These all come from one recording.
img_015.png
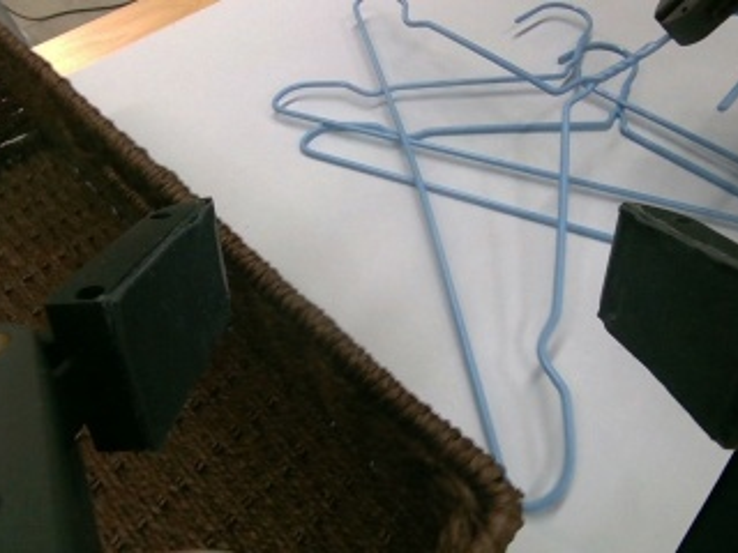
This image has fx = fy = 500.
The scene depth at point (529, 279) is 28 centimetres.
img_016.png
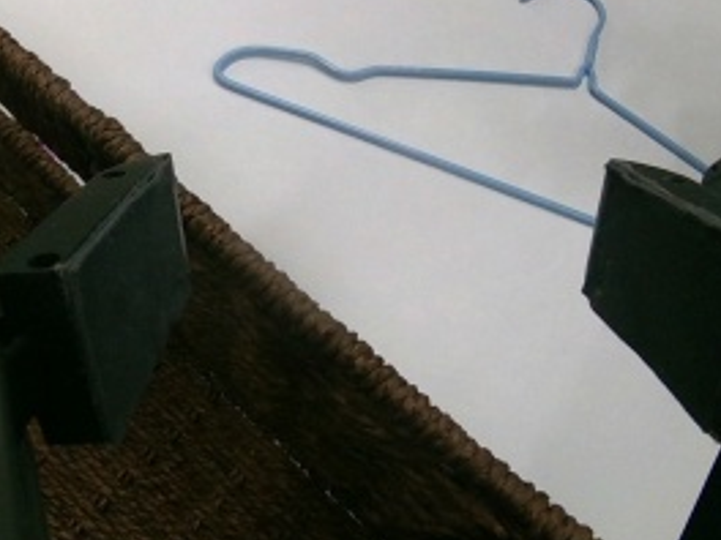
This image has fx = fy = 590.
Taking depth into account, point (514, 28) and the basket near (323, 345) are 32 centimetres apart.
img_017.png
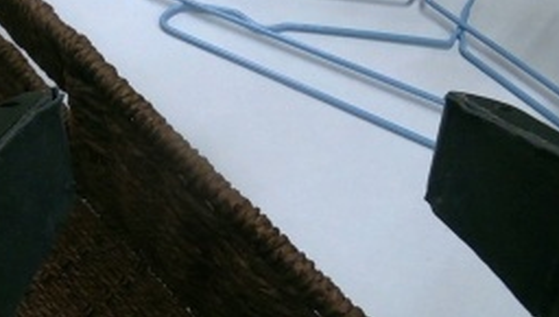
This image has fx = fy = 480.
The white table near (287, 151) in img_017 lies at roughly 28 centimetres from the camera.
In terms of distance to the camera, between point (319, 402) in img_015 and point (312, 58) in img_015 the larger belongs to point (312, 58) in img_015.
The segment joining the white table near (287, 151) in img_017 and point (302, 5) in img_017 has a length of 13 centimetres.
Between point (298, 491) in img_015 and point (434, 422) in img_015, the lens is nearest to point (434, 422) in img_015.
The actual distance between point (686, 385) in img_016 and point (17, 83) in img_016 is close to 16 centimetres.
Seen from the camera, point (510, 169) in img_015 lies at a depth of 32 centimetres.
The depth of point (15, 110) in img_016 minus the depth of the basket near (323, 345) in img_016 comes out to 4 centimetres.
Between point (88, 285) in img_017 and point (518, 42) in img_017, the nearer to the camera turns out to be point (88, 285) in img_017.
